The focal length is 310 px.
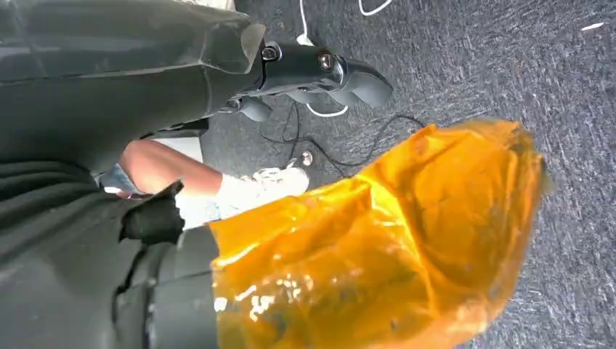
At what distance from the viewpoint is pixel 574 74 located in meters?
0.411

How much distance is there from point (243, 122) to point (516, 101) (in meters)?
0.724

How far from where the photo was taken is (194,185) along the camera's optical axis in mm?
581

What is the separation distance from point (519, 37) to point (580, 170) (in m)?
0.208

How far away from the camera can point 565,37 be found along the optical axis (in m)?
0.412

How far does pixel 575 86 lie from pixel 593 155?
0.096 m

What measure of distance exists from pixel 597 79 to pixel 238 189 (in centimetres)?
59.6

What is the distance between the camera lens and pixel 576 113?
41.6cm

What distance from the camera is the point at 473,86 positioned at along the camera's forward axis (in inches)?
20.20

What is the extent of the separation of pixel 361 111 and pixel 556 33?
35.5 cm

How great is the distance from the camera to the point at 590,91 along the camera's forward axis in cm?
40.1

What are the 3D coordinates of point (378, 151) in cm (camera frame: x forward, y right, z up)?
(66.0, 13.9, 5.2)

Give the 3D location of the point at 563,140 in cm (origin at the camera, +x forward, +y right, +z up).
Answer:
(43.1, 35.1, 5.0)

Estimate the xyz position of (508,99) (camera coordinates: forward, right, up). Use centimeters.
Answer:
(47.6, 30.1, 11.9)

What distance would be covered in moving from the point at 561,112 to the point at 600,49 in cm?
8.3

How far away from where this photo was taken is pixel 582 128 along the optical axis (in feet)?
1.356

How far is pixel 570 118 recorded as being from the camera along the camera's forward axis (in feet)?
1.383

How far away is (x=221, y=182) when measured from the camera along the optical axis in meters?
0.628
